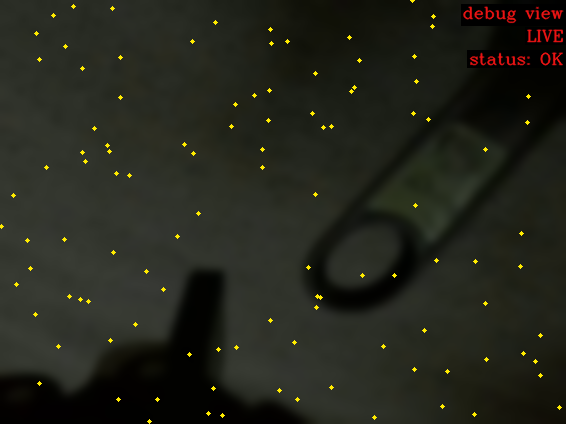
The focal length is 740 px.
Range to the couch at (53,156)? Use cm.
In this image, the depth of the couch at (53,156) is roughly 21.7 centimetres.
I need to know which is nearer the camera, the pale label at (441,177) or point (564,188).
Between the pale label at (441,177) and point (564,188), the one more in the foreground is the pale label at (441,177).
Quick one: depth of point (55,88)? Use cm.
From where the picture was taken, point (55,88) is about 19.9 centimetres away.
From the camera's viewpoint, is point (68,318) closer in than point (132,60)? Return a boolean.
false
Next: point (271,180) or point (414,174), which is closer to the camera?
Of the two, point (271,180) and point (414,174), the one nearest the camera is point (414,174).
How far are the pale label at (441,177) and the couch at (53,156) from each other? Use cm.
distance from the pale label at (441,177) to the couch at (53,156) is roughly 12.1 centimetres
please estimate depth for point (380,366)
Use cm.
Point (380,366) sits 24.7 centimetres from the camera.
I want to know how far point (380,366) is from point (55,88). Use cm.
Measured point to point, point (380,366) and point (55,88) are 13.5 centimetres apart.
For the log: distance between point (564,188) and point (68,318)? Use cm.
The real-world distance between point (564,188) and point (68,318) is approximately 17.3 centimetres.
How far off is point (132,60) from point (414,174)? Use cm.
The direct distance between point (414,174) and point (132,60) works out to 8.4 centimetres.
